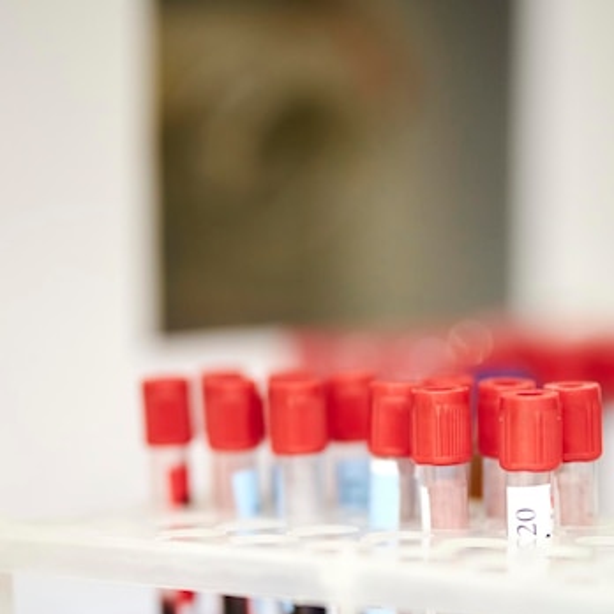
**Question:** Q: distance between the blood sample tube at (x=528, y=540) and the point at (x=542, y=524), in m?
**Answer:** approx. 0.006 metres

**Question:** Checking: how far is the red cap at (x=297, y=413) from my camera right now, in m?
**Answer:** approx. 0.643 metres

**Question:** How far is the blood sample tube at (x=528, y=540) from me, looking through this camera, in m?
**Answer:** approx. 0.582 metres

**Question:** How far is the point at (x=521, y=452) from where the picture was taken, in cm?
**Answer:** approx. 57.9 centimetres

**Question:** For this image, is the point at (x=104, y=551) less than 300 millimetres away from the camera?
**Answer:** no

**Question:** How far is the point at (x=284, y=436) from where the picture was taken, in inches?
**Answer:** approx. 25.4 inches

